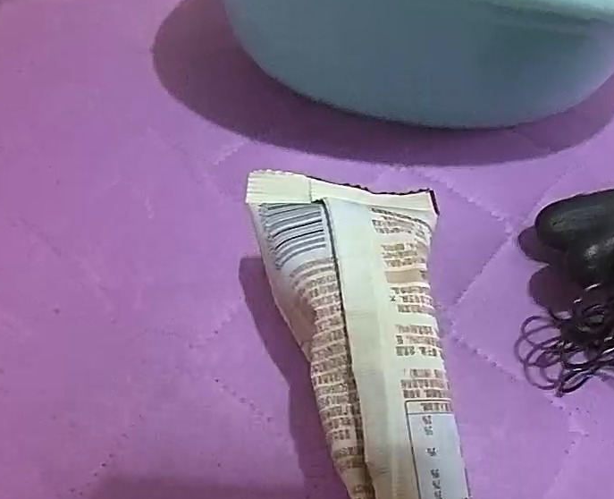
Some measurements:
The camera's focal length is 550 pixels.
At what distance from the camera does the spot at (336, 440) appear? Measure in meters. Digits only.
0.105
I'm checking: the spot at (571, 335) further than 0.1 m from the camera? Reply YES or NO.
YES
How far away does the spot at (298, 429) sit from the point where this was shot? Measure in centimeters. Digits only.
15.9
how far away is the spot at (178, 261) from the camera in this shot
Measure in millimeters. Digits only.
201
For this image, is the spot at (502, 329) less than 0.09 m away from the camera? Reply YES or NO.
NO
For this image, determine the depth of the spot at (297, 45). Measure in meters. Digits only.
0.217
